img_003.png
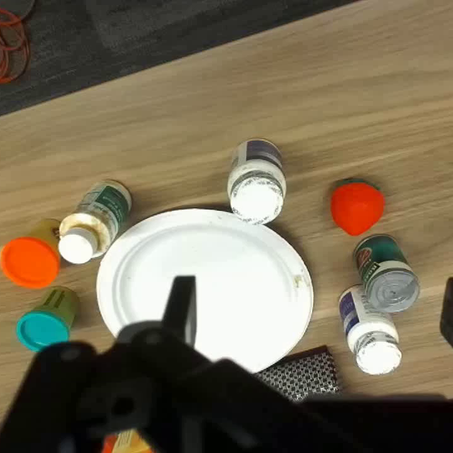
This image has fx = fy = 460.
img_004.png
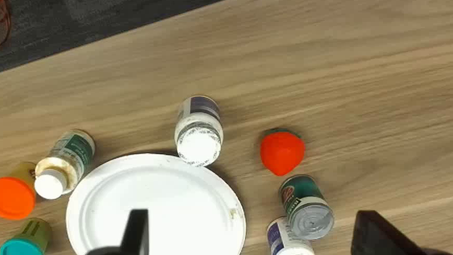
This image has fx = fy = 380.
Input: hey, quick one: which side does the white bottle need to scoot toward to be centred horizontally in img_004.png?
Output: Right
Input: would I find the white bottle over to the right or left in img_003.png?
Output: Left
